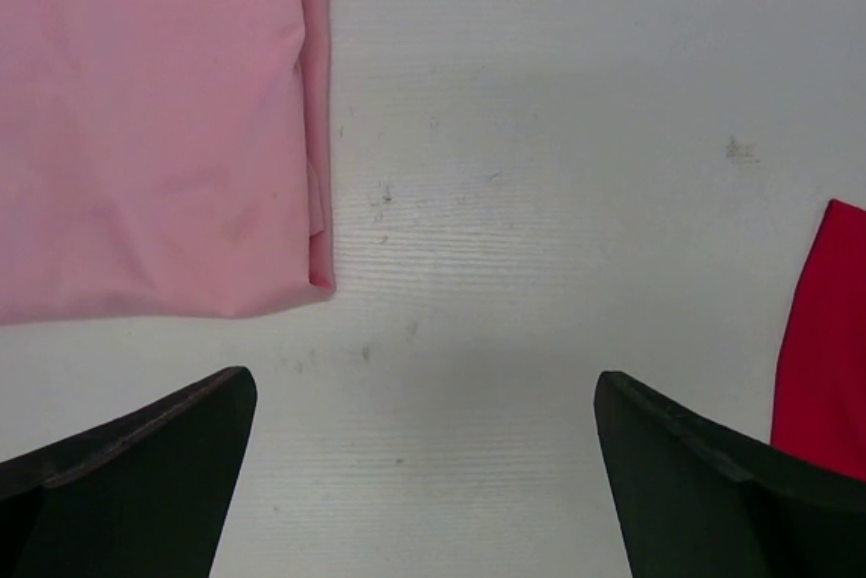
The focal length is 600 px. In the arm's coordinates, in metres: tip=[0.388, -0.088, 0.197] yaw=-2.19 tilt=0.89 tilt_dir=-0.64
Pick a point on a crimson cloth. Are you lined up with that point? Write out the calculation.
Crimson cloth: pixel (854, 413)
Going straight down, the gripper lands at: (428, 347)
Error right in the picture ~ 0.227 m
Error up in the picture ~ -0.032 m
Picture right, in the arm's axes = (cos(yaw), sin(yaw)) = (cos(-2.19), sin(-2.19)) = (-0.580, -0.814)
Picture up, in the arm's axes = (-sin(yaw), cos(yaw)) = (0.814, -0.580)
Move = error right * picture right + error up * picture up = 0.227 * (-0.580, -0.814) + (-0.032) * (0.814, -0.580) = (-0.158, -0.166) m
New position = tip + move = (0.388, -0.088) + (-0.158, -0.166) = (0.230, -0.254) m
Length of the move = sqrt((-0.158)**2 + (-0.166)**2) = 0.229 m
Lined up (within 0.02 m)? 0.229 >= 0.02, so no
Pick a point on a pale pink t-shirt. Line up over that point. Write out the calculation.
Pale pink t-shirt: pixel (150, 178)
Going straight down, the gripper lands at: (428, 347)
Error right in the picture ~ -0.144 m
Error up in the picture ~ 0.087 m
Picture right, in the arm's axes = (cos(yaw), sin(yaw)) = (cos(-2.19), sin(-2.19)) = (-0.580, -0.814)
Picture up, in the arm's axes = (-sin(yaw), cos(yaw)) = (0.814, -0.580)
Move = error right * picture right + error up * picture up = -0.144 * (-0.580, -0.814) + 0.087 * (0.814, -0.580) = (0.154, 0.067) m
New position = tip + move = (0.388, -0.088) + (0.154, 0.067) = (0.542, -0.021) m
Length of the move = sqrt(0.154**2 + 0.067**2) = 0.168 m
Lined up already (within 0.02 m)? 0.168 >= 0.02, so no
